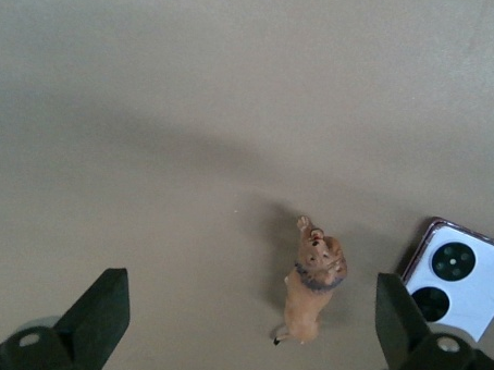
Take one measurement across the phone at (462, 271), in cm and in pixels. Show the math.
Real size ≈ 7.5 cm
Endpoints: (436, 322), (482, 235)
Size in the image = √((482 - 436)² + (322 - 235)²) = 98 px
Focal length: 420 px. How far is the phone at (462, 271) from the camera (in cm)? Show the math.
Distance from the camera = focal length · real size / size in the image = 420 · 7.5 / 98 = 32.1 cm
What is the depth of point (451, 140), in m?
0.30
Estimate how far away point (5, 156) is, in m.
0.32
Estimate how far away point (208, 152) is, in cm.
31.4
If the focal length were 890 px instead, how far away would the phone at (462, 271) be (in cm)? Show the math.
Distance from the camera = focal length · real size / size in the image = 890 · 7.5 / 98 = 68.1 cm
